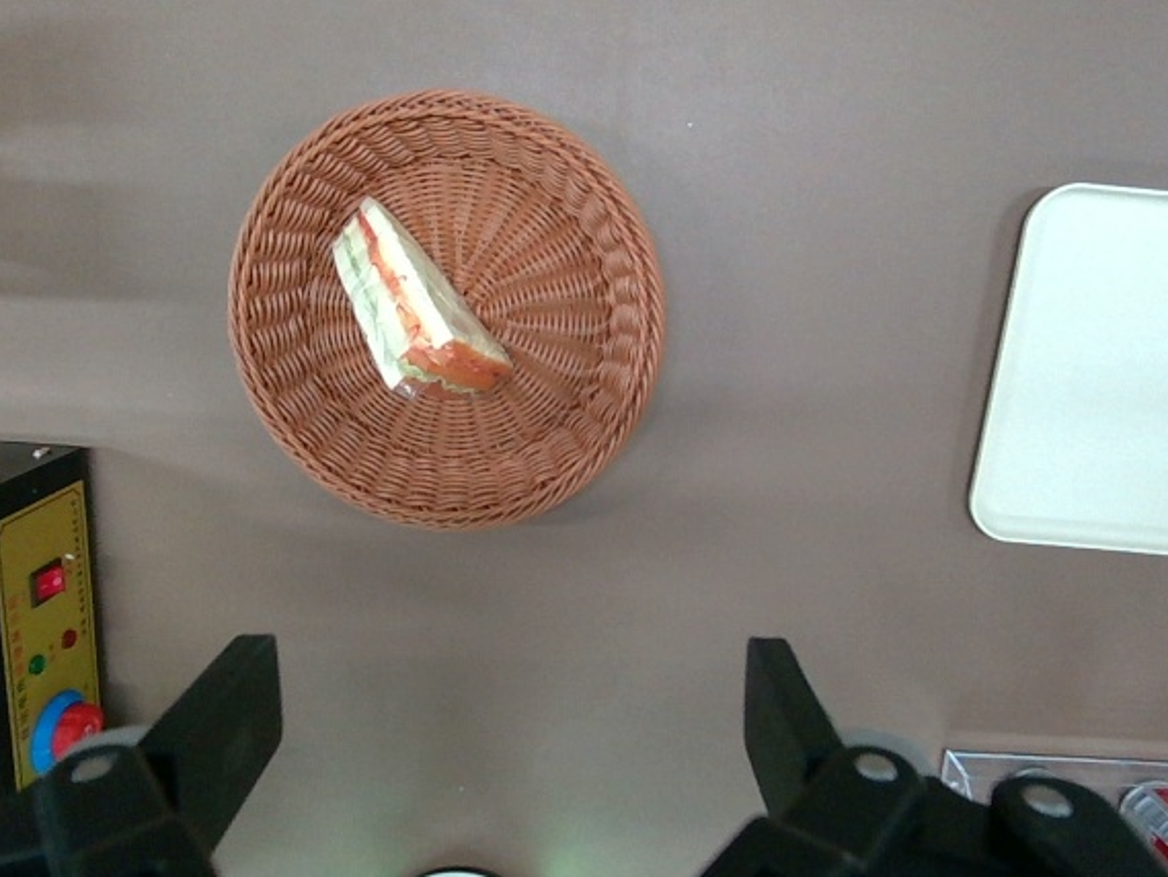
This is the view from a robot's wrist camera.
400 mm wide hole, the round reddish-brown basket pass or not
Options: No | Yes
Yes

Which object has the greater depth, the bare cream tray or the sandwich?
Options: the sandwich | the bare cream tray
the bare cream tray

What's the spatial distance between the bare cream tray at (1117,372) and the sandwich at (415,313)?
Options: 507 mm | 843 mm
507 mm

Depth to the round reddish-brown basket, please.
Options: 282 mm | 558 mm
558 mm

